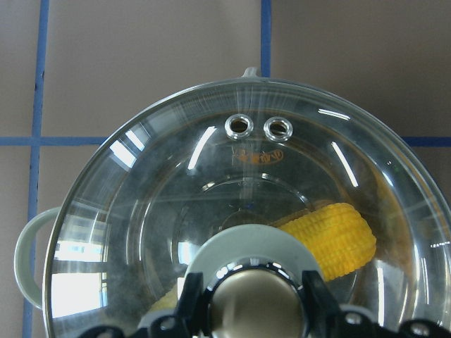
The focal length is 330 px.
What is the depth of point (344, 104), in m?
0.202
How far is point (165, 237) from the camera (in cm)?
25.2
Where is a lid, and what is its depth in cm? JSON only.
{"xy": [115, 260], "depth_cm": 23.4}
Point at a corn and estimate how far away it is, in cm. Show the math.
Location: (335, 234)
Edge pixels: (316, 210), (347, 273)
Span in the image = √((347 − 316)² + (273 − 210)²) = 70 px
Real span ≈ 4.9 cm
Depth = focal length × real span / span in the image = 330 × 4.9 / 70 = 23.1 cm
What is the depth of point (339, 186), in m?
0.251
